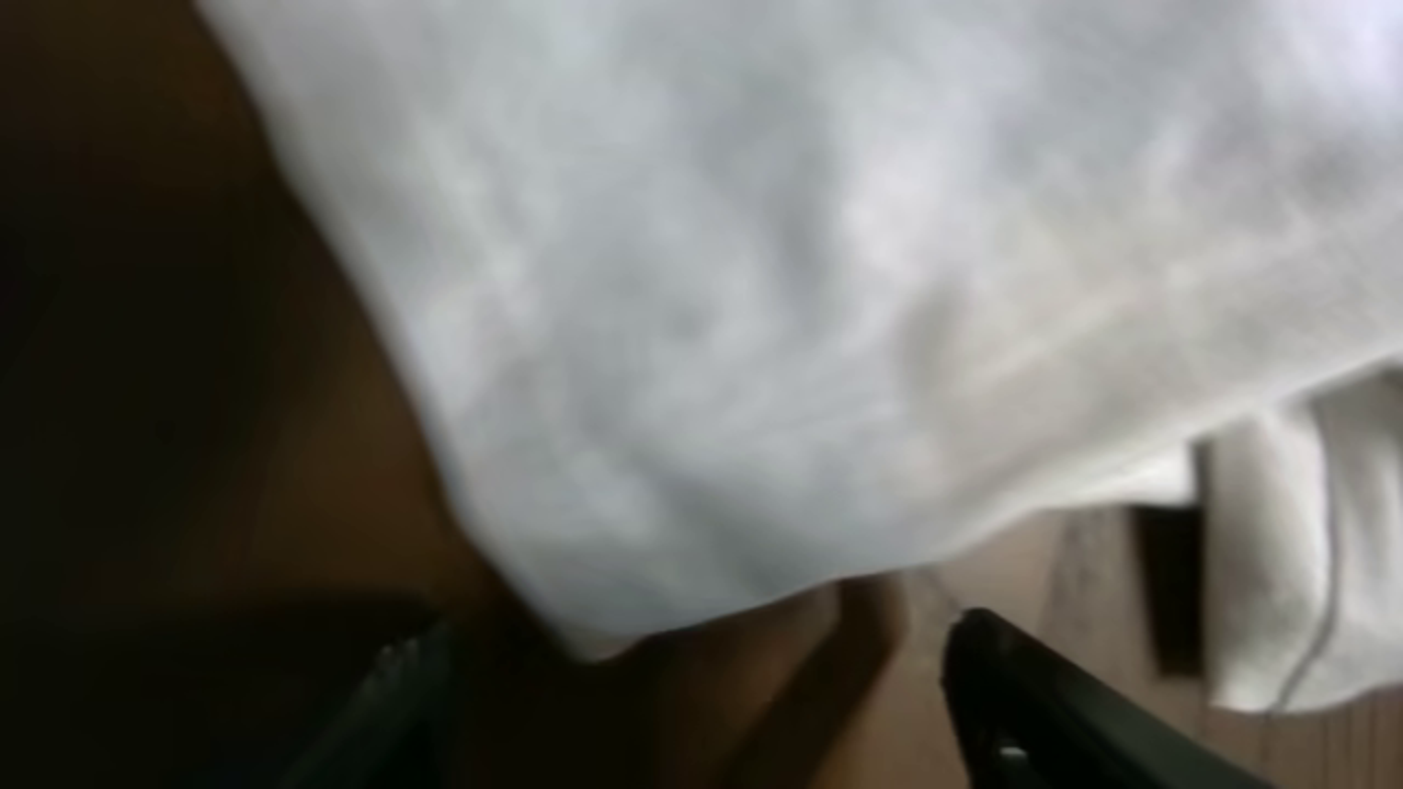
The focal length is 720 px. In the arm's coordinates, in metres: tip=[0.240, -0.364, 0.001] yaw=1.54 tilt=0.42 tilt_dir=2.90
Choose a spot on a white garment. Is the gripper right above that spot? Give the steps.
White garment: at (825, 266)
Going straight down, the gripper lands at: (696, 629)
Offset right in the picture ≈ 0.012 m
Offset up in the picture ≈ 0.049 m
Picture right, in the arm's axes = (cos(yaw), sin(yaw)) = (cos(1.54), sin(1.54)) = (0.031, 1.000)
Picture up, in the arm's axes = (-sin(yaw), cos(yaw)) = (-1.000, 0.031)
Move = offset right × picture right + offset up × picture up = 0.012 × (0.031, 1.000) + 0.049 × (-1.000, 0.031) = (-0.049, 0.014) m
New position = tip + move = (0.240, -0.364) + (-0.049, 0.014) = (0.191, -0.350) m
Length of the move = √((-0.049)² + 0.014²) = 0.051 m
Lined up (within 0.02 m)? 0.051 ≥ 0.02, so no
